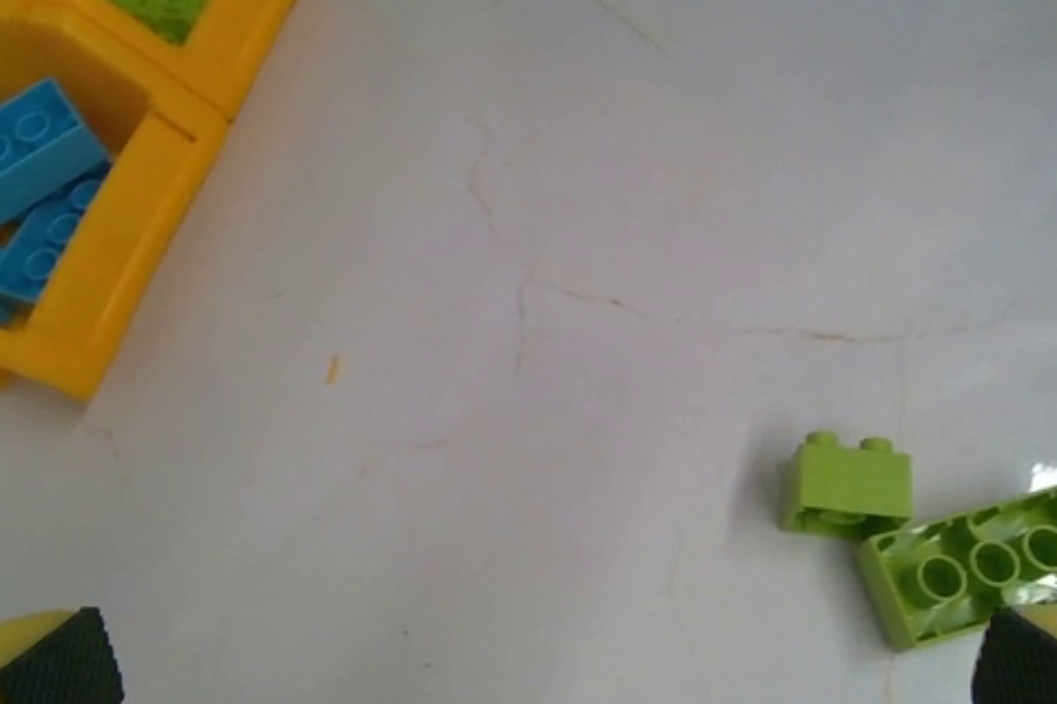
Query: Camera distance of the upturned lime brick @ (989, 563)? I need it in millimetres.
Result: 252 mm
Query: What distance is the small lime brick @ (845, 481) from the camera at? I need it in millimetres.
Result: 250 mm
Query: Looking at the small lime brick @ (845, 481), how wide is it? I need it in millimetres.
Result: 34 mm
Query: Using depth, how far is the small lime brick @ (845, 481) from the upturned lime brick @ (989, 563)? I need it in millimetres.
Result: 49 mm
